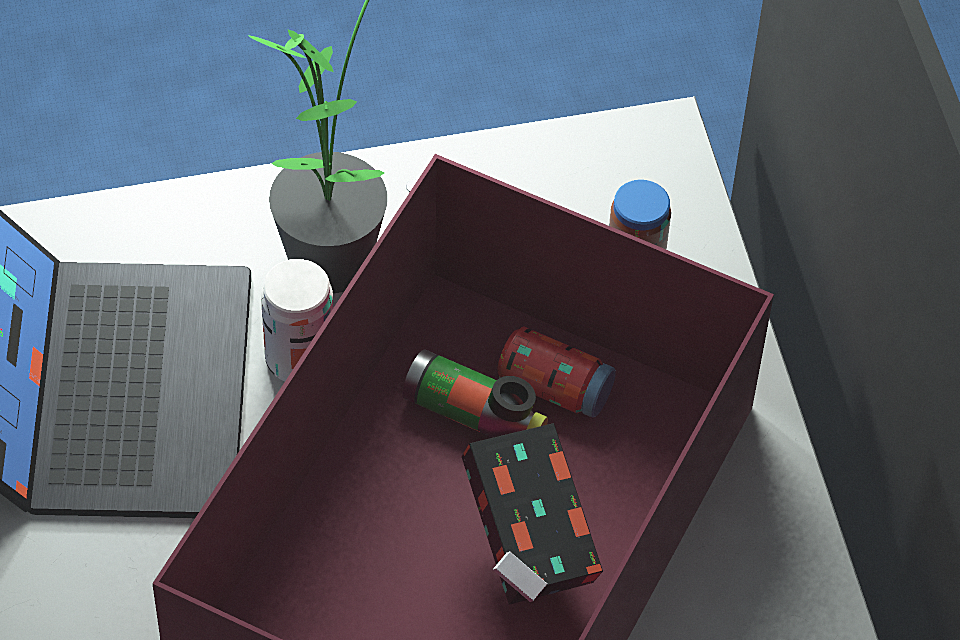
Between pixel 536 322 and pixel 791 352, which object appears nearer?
pixel 536 322

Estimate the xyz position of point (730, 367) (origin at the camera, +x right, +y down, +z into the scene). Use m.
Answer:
(0.258, 0.049, 2.939)

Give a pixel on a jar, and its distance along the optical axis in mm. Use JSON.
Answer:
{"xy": [557, 371], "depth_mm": 3118}

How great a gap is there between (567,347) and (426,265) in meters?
0.197

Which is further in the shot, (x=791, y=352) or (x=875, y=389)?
(x=791, y=352)

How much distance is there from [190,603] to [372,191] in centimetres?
60.9

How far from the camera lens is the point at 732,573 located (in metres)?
3.053

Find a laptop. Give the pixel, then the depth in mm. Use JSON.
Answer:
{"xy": [117, 381], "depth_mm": 3157}

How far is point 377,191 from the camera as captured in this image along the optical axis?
10.444ft

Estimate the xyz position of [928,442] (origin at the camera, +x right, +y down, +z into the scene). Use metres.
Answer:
(0.466, 0.127, 2.963)

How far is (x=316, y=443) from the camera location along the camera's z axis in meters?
3.092

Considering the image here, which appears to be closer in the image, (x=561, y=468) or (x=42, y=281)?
(x=561, y=468)

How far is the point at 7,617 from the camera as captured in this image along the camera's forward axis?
9.846ft

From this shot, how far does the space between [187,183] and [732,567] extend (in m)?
0.794

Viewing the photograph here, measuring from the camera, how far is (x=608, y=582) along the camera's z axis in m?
3.039

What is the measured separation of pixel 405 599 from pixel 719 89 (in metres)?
1.465

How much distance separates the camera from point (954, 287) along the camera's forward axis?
9.156 ft

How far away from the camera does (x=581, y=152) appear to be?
3373mm

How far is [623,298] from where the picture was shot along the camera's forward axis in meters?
3.120
